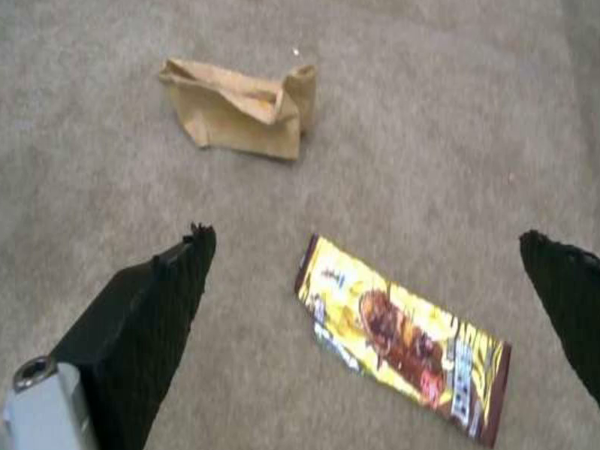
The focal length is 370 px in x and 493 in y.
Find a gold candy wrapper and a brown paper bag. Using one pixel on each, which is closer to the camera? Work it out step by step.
Gold candy wrapper: at (390, 335), depth: about 35.4 cm
Brown paper bag: at (233, 110), depth: about 41.8 cm
Compare the depths: 35.4 < 41.8
Closer to the camera: gold candy wrapper
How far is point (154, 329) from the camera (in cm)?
8.4
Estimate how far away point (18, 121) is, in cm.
44.7
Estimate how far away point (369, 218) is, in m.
0.423
